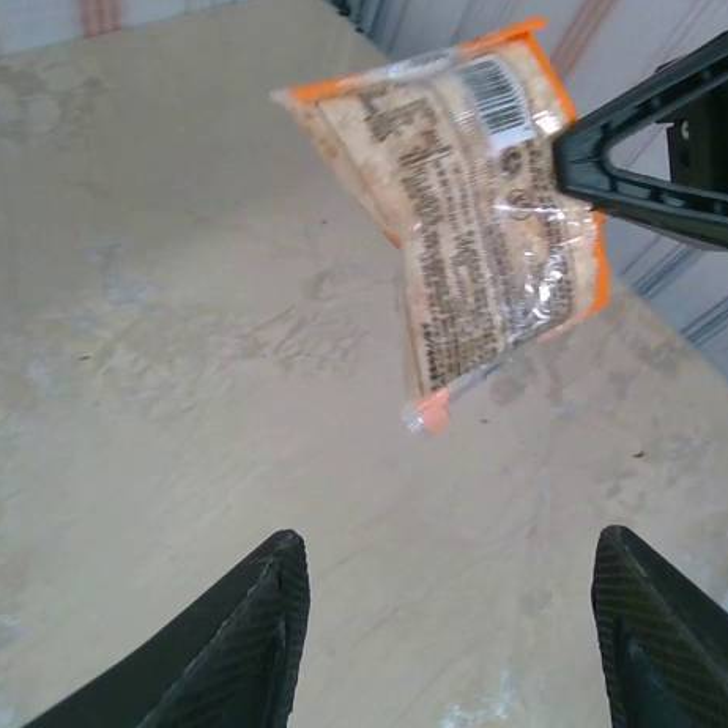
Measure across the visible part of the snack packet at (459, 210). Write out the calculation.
Actual size: about 7.8 cm
Edges: (409, 59), (507, 352)
Size in pixels = sqrt((507 - 409)^2 + (352 - 59)^2) = 309 px
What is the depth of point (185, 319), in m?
0.43
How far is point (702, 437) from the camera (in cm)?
56.1
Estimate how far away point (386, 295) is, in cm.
50.4
